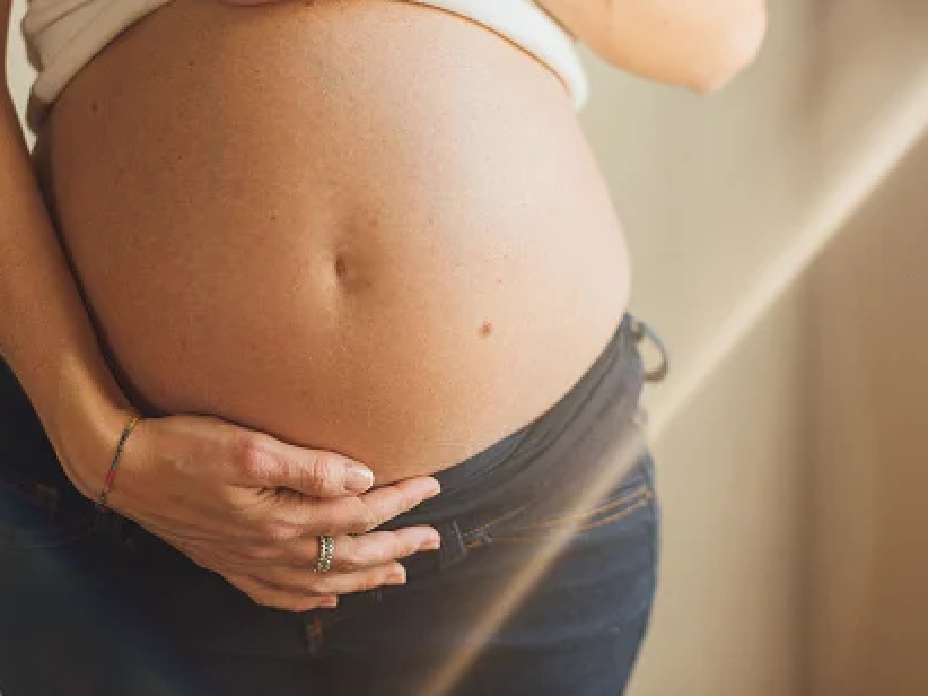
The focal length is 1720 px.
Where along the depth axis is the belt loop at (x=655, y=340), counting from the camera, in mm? about 1039 millimetres
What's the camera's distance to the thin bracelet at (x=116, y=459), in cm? about 82.7 centimetres
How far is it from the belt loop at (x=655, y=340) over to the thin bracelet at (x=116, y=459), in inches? about 14.4 inches
